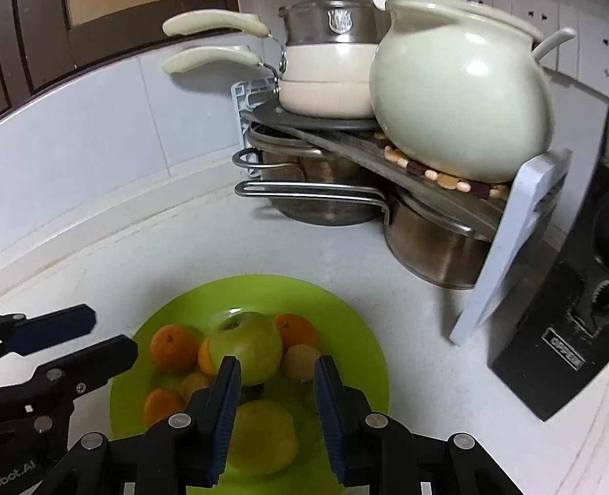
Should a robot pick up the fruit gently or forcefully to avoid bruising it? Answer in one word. Gently
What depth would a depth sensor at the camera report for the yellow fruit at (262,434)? 142 mm.
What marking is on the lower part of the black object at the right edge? A small rectangular label with lettering
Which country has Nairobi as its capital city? Kenya
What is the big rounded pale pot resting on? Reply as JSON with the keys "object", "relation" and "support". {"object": "rounded pale pot", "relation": "on", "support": "rack shelf"}
